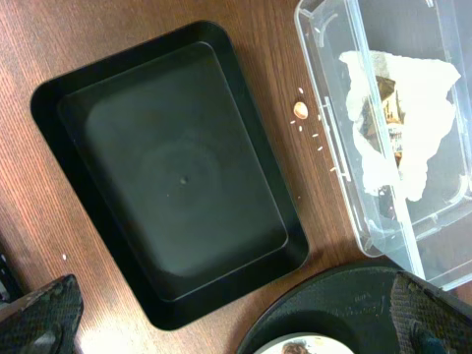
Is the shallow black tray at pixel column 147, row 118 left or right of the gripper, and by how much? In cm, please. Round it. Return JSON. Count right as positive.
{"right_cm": -9}
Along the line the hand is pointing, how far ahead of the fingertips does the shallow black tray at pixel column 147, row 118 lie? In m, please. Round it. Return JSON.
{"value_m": 0.25}
